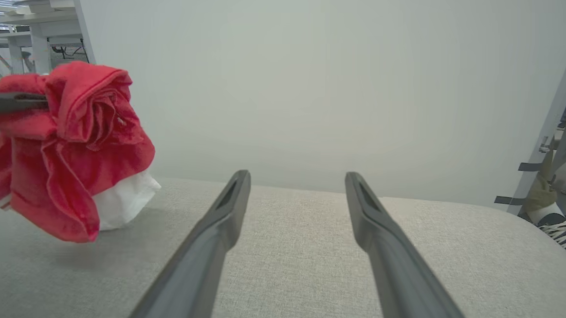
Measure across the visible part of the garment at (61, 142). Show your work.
Actual size ≈ 17.2 cm
Opposite edges: (51, 71), (77, 242)
Apparent size = √((77 − 51)² + (242 − 71)²) = 173 px
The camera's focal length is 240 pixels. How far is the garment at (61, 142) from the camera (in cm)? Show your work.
Distance = focal length × actual size / apparent size = 240 × 17.2 / 173 = 23.9 cm
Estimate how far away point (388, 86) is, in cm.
54.1
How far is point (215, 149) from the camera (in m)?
0.73
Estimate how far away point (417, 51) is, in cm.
50.0
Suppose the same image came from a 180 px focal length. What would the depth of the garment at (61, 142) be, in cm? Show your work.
Distance = focal length × actual size / apparent size = 180 × 17.2 / 173 = 17.9 cm
